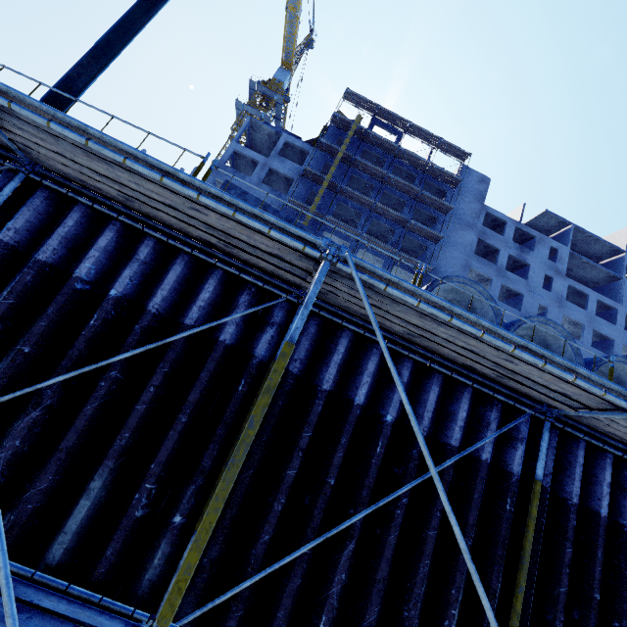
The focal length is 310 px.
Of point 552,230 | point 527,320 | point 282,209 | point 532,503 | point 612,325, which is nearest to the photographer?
point 532,503

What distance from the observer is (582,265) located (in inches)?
1529

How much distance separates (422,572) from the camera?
3.90m

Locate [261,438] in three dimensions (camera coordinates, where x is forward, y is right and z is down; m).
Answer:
(3.93, -0.66, 1.57)

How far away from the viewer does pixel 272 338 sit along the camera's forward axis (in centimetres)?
429

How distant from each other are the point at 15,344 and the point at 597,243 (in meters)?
54.6

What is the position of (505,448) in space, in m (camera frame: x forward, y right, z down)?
(4.62, 2.82, 1.98)

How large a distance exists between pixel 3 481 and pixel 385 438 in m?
4.41

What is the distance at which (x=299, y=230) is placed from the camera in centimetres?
292

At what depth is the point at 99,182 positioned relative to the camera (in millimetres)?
3781

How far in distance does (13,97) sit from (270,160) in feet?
109

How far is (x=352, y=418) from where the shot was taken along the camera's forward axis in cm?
420

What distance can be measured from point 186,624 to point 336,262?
4128 mm

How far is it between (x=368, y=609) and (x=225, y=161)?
35193mm

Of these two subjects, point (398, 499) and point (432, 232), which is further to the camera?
point (432, 232)

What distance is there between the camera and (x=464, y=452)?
4.31 meters

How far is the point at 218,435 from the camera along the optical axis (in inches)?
151

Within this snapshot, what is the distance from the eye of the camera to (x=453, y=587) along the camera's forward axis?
393 centimetres

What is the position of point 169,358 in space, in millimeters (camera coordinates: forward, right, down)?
(3959, -1812, 563)

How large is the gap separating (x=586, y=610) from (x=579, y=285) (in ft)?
141

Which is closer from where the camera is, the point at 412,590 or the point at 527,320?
the point at 412,590

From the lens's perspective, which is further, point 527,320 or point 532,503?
point 527,320

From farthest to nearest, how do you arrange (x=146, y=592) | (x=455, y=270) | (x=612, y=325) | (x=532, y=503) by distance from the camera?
(x=612, y=325), (x=455, y=270), (x=532, y=503), (x=146, y=592)
